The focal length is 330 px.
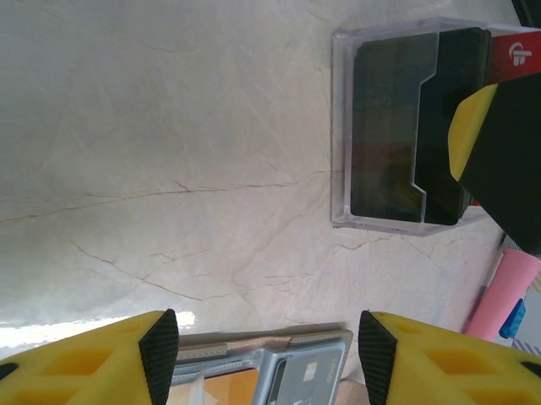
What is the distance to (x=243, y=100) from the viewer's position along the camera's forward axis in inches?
5.70

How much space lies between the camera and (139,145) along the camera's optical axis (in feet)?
0.400

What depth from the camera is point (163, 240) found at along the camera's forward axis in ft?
0.441

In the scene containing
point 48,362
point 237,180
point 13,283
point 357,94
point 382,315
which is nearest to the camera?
point 48,362

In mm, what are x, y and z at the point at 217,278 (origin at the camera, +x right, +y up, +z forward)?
(-22, -35, 154)

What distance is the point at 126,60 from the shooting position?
0.374 feet

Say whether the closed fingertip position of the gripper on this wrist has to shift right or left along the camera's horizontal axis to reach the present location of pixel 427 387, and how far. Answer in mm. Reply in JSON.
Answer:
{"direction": "right", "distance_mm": 27}

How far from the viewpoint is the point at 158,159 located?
5.00 inches

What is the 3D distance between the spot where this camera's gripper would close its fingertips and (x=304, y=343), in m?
0.108

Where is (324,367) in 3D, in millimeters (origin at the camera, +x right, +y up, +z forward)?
(35, -98, 198)

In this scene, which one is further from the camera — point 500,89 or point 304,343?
point 304,343

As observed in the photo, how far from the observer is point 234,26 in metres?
0.136

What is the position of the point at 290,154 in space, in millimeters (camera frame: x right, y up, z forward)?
(12, 24, 166)

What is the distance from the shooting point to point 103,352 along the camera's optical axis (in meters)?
0.068

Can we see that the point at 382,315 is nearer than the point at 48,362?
No

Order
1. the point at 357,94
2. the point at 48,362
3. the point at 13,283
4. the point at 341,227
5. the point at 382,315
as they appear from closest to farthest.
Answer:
the point at 48,362, the point at 382,315, the point at 13,283, the point at 357,94, the point at 341,227

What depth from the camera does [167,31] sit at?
12.1 centimetres

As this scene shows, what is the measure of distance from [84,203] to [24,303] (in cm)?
3.8

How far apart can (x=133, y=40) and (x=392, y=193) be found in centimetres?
13.7

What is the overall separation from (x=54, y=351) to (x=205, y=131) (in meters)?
0.094

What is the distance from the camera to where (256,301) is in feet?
0.559

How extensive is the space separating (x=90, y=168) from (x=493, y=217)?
0.139 metres

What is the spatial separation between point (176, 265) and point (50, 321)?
0.156ft

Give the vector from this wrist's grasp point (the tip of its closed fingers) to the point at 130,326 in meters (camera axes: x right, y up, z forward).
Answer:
(-0.033, 0.006, -0.014)

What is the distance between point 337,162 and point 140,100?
0.112 metres

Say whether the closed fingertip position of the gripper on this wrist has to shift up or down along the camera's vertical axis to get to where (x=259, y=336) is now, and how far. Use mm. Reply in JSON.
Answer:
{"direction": "down", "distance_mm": 36}

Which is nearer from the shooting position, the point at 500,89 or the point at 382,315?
the point at 382,315
